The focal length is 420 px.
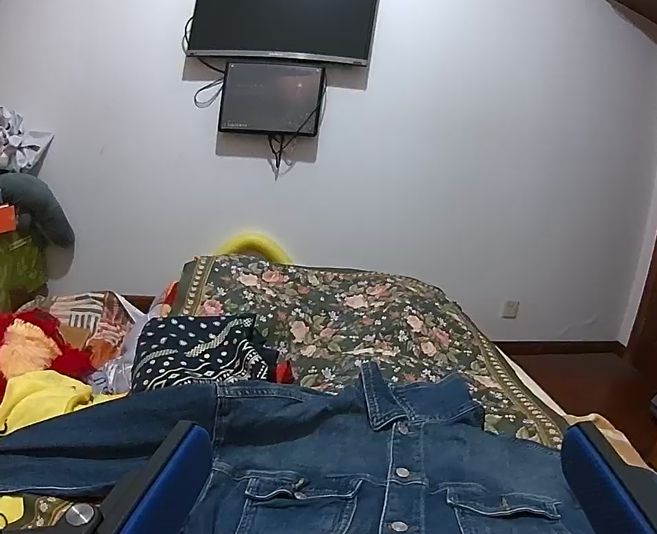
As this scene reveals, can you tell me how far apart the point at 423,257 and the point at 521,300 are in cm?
57.8

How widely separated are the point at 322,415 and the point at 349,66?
4.754 ft

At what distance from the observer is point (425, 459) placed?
469 mm

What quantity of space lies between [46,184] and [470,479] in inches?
70.67

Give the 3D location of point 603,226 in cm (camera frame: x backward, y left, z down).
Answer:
(-186.5, -141.8, -24.5)

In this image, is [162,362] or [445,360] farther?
[445,360]

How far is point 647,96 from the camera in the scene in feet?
5.512

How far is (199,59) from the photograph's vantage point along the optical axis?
1510 millimetres

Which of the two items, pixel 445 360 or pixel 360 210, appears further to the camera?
pixel 360 210

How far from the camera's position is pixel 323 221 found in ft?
5.715

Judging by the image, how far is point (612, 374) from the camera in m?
1.814

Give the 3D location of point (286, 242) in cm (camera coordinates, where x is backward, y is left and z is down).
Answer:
(-175.2, 17.4, -10.4)

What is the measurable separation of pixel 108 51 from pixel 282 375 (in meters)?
1.618

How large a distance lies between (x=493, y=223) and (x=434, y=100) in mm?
618

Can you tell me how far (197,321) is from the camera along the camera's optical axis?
0.631 metres

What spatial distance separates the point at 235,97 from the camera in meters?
1.503

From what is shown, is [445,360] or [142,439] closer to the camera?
[142,439]

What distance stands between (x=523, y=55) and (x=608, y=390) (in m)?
1.649

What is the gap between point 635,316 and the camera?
1.947 meters

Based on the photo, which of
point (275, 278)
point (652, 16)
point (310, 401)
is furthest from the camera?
point (652, 16)

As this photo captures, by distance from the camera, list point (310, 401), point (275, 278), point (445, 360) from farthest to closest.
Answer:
point (275, 278)
point (445, 360)
point (310, 401)

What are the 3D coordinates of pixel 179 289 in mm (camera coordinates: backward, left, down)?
(-875, 325, 43)

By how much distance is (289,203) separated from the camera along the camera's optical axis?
5.609 feet
